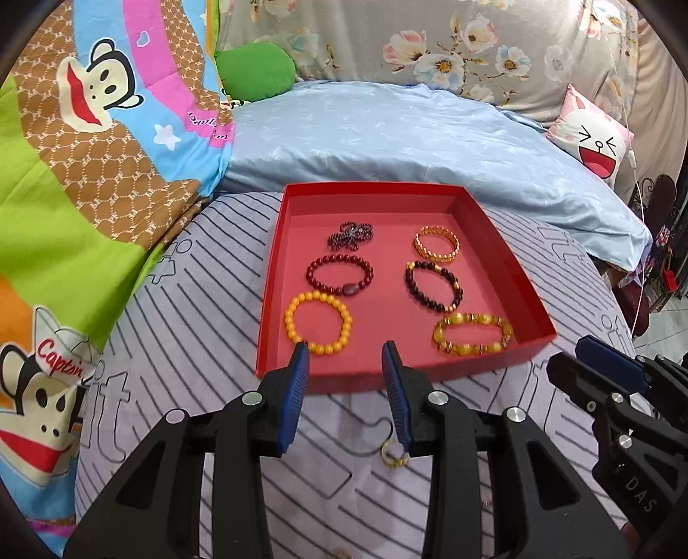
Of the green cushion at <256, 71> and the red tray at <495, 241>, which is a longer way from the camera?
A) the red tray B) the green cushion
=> B)
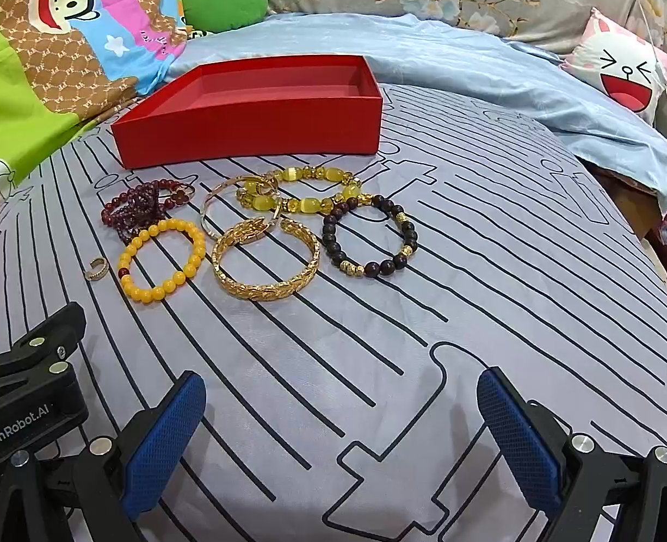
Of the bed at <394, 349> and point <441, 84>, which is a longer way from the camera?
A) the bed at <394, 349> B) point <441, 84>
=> B)
